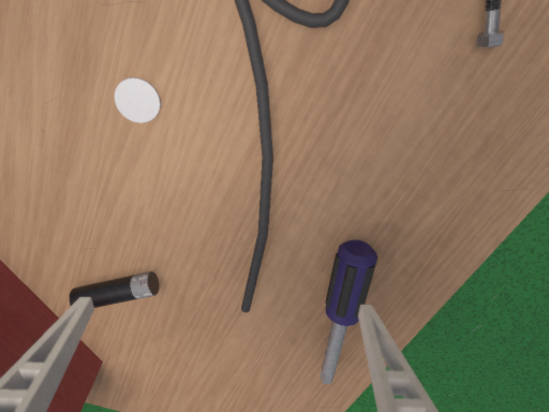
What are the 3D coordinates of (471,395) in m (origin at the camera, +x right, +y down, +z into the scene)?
(0.145, 0.140, 0.296)

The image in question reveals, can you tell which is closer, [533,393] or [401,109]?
[401,109]

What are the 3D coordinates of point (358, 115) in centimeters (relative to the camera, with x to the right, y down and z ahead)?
(3.9, -4.2, 18.7)

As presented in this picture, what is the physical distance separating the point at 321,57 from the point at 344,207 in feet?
0.255

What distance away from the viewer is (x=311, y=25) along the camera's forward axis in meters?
0.162

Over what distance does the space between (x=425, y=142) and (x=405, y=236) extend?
0.056m

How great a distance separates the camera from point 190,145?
0.195m

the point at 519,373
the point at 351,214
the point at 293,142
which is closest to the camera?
the point at 293,142

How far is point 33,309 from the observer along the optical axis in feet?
0.794

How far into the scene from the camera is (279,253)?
0.229 meters

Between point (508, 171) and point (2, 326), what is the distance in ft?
0.919

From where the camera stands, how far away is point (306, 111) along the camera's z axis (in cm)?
18.6

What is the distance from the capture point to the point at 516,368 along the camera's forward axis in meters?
0.280

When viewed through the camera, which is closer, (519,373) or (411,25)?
(411,25)

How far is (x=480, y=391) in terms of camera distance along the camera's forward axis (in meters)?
0.293

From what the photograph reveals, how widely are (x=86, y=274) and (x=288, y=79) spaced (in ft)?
0.538

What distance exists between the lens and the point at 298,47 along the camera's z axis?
0.172 meters

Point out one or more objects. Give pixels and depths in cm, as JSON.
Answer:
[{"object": "coin", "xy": [137, 100], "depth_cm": 18.2}, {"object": "bolt", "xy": [491, 26], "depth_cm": 16.0}, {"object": "battery", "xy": [118, 290], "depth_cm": 22.7}, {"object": "screwdriver", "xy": [346, 297], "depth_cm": 21.6}]
